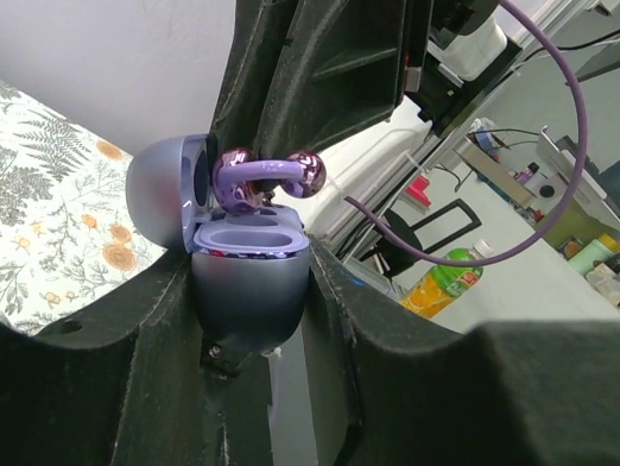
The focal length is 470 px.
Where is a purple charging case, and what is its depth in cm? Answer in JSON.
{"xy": [251, 257], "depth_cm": 9.7}
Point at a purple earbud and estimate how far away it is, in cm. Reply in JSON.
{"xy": [302, 174], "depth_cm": 11.9}
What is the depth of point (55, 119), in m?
0.654
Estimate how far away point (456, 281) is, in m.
0.754
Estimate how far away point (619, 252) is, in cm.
209.7
